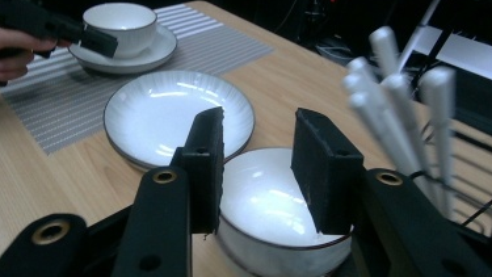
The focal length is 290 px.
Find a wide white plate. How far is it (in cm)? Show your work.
Position in the image: (152, 109)
Edges: (105, 125), (251, 108)
Size in pixels = sqrt((251 - 105)**2 + (125 - 108)**2) = 147 px
Actual size ~ 17.6 cm
Distance from the camera = focal length * actual size / size in pixels = 290 * 17.6 / 147 = 34.7 cm
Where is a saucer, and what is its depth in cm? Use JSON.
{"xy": [88, 61], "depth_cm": 42.3}
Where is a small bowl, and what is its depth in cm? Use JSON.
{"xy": [305, 248], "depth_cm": 16.6}
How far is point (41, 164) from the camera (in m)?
0.313
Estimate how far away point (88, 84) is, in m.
0.432
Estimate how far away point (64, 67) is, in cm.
45.9
